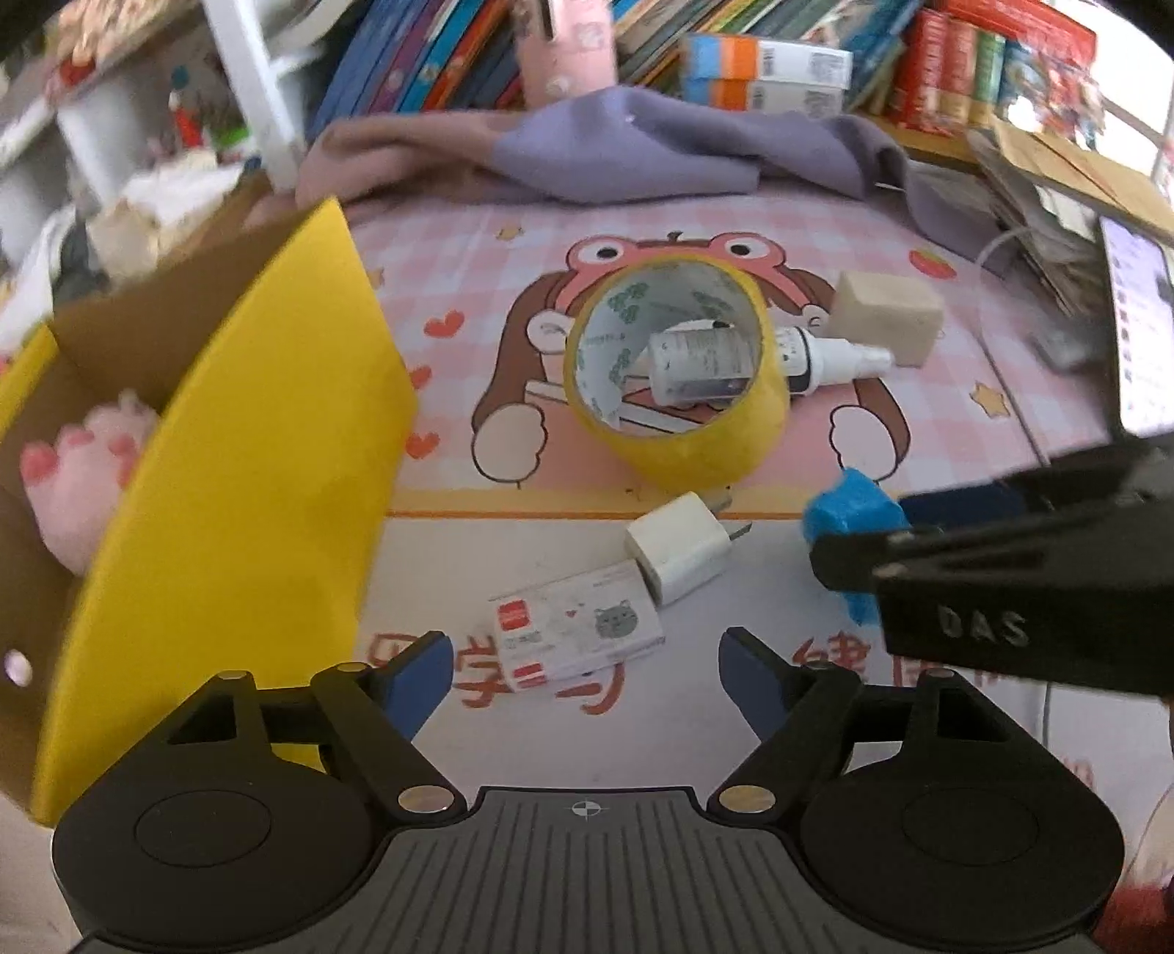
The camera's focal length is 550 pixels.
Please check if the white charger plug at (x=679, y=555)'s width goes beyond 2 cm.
yes
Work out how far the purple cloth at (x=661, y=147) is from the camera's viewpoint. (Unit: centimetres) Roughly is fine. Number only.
33
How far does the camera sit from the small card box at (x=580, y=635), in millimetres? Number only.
173
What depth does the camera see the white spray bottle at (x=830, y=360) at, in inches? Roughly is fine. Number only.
9
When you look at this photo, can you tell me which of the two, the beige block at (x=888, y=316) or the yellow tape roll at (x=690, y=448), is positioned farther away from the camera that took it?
beige block
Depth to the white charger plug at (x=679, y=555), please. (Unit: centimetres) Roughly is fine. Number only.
17
